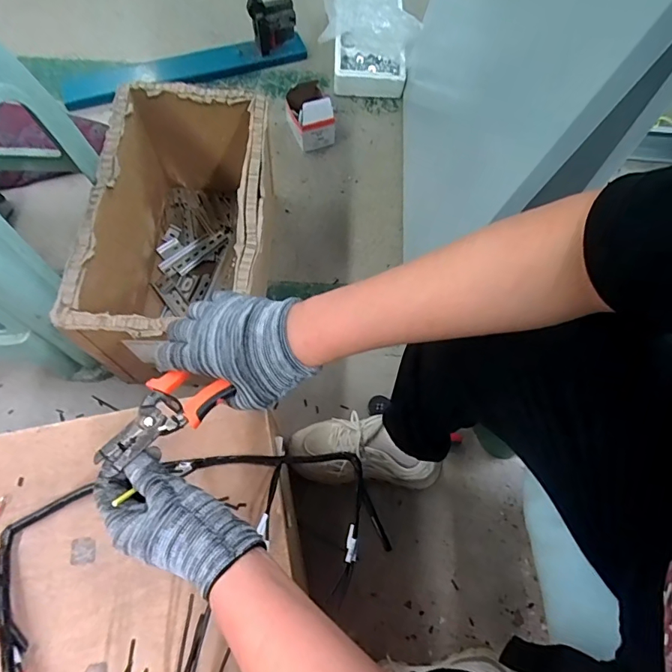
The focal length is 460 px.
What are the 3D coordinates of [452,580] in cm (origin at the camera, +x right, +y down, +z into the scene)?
(18.2, 38.0, 71.1)

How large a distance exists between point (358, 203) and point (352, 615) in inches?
30.58

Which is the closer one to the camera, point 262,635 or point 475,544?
point 262,635

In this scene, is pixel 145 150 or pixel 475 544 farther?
pixel 145 150

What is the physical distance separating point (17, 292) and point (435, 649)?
0.777 m

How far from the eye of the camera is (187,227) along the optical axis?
92.0 cm

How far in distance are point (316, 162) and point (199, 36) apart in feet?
2.027

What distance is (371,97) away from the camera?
1.121 metres

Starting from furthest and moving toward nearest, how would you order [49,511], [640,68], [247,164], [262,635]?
[247,164], [49,511], [640,68], [262,635]

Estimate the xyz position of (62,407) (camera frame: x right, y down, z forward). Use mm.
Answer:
(-483, 126, 806)

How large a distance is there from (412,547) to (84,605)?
475 millimetres

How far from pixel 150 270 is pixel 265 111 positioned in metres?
0.350

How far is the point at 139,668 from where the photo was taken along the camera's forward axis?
40.9cm

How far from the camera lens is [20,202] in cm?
96.7

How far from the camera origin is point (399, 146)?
3.529 ft

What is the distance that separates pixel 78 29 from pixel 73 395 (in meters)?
1.126

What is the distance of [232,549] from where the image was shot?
1.039 ft

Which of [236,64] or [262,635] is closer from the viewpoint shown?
[262,635]

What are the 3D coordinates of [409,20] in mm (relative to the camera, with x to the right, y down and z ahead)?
(155, -670, 969)

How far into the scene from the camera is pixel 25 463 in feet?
1.563

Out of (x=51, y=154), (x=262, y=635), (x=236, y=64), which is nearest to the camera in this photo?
(x=262, y=635)

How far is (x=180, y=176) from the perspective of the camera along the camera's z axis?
927 millimetres

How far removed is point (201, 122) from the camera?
801mm
